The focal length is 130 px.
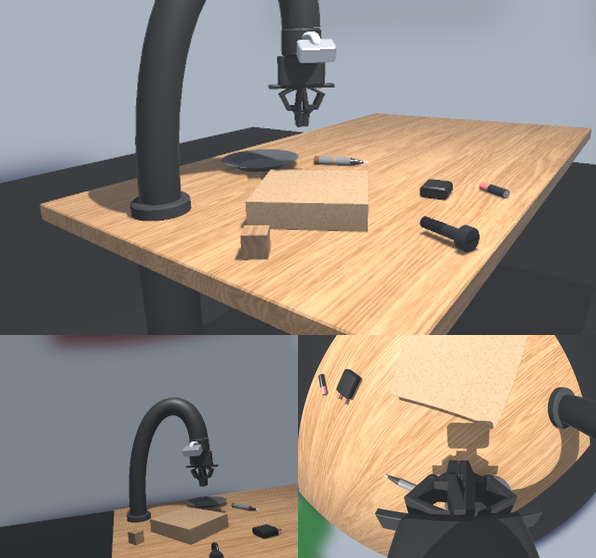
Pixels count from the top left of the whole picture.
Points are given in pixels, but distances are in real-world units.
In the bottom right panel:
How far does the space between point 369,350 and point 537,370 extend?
1.030 ft

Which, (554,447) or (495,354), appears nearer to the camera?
(495,354)

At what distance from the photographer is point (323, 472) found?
28.0cm

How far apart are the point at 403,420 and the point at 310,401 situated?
0.944ft

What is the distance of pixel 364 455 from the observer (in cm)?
25.1

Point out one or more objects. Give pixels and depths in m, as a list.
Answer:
- plug (347,384): 0.170 m
- marker (402,483): 0.260 m
- battery (323,384): 0.169 m
- box (460,373): 0.153 m

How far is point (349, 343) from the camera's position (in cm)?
14.9

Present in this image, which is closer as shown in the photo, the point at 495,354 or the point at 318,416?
the point at 495,354

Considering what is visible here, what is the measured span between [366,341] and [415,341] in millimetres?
122

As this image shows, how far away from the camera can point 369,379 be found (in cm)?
18.6

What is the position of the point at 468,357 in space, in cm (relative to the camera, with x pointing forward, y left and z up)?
(14.4, -2.9, 11.8)

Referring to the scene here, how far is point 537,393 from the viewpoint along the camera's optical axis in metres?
0.19

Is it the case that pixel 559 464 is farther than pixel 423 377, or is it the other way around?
pixel 559 464

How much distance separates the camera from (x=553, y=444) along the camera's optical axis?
0.24 meters

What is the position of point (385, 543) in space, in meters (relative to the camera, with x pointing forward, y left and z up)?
(0.450, 0.290, -0.462)

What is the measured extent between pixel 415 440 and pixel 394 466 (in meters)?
0.08

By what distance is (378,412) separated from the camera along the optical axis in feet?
0.70

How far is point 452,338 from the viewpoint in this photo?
0.13 m
